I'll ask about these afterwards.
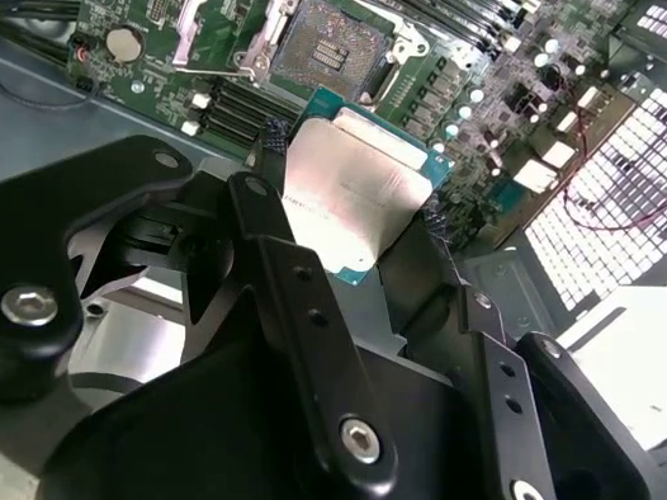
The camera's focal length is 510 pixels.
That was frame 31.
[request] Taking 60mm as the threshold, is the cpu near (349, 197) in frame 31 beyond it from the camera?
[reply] Yes.
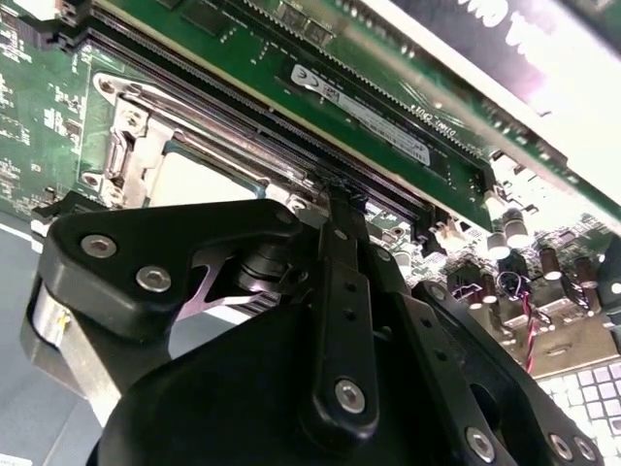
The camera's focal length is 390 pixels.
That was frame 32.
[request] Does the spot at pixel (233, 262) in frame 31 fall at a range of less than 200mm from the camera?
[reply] Yes.
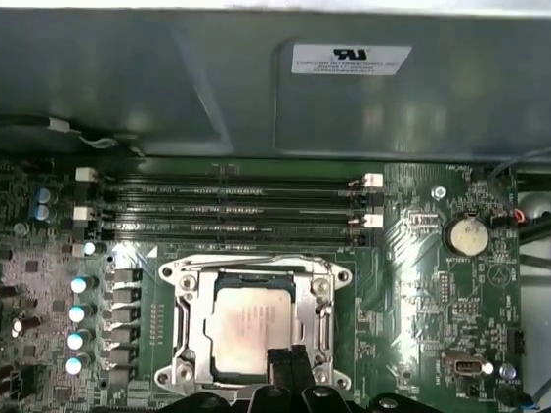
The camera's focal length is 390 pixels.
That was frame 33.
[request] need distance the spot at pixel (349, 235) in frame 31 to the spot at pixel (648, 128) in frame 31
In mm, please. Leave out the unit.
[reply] 215
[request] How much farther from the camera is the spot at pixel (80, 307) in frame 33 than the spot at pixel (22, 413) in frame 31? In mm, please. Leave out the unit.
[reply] 137
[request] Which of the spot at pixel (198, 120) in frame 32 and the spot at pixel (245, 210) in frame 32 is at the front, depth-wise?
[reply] spot at pixel (245, 210) in frame 32
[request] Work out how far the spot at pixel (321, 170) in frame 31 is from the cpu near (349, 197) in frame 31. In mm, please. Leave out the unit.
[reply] 11
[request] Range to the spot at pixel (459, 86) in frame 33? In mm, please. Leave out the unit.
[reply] 119
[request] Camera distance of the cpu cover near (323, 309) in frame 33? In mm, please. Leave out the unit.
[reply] 200
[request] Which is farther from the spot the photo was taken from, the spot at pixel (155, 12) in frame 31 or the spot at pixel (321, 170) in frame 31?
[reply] spot at pixel (155, 12) in frame 31
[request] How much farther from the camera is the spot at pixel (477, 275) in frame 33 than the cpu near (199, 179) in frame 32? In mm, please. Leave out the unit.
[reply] 58
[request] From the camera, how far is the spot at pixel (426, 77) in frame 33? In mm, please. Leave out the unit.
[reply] 113
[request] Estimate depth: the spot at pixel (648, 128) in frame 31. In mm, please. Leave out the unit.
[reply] 275
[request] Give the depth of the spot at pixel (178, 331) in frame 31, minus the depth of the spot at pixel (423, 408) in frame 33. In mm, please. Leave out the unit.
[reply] 309
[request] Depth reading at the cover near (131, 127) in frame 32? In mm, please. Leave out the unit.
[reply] 140
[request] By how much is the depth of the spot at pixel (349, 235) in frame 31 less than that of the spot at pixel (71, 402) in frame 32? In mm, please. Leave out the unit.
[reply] 30
